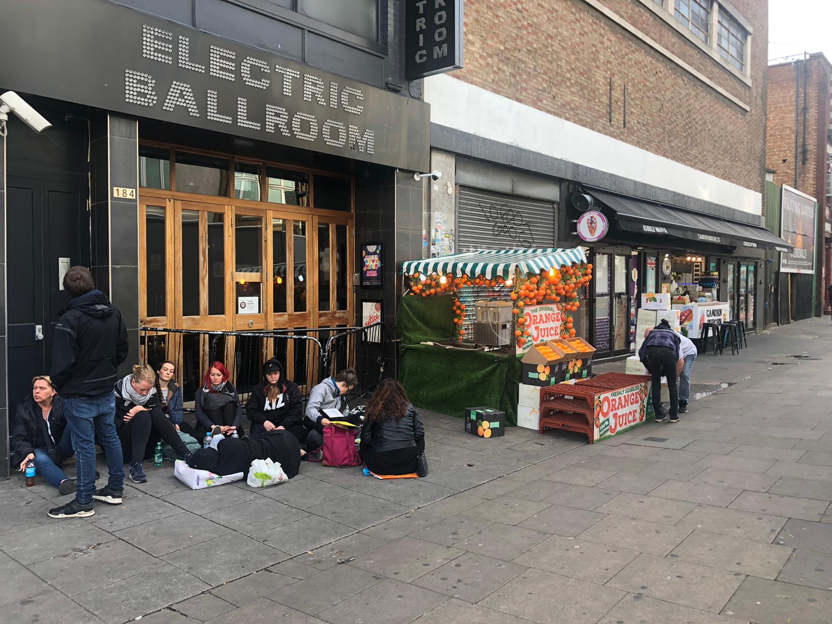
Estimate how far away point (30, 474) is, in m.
6.035
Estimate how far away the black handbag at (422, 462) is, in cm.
662.9
